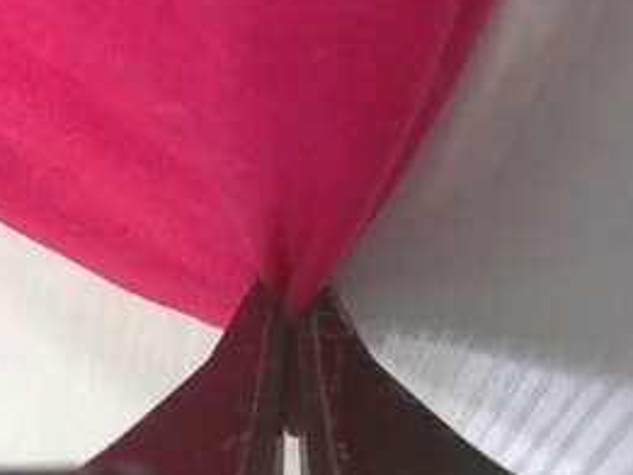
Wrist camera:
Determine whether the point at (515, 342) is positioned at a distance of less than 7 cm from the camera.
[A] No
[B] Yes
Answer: [A]
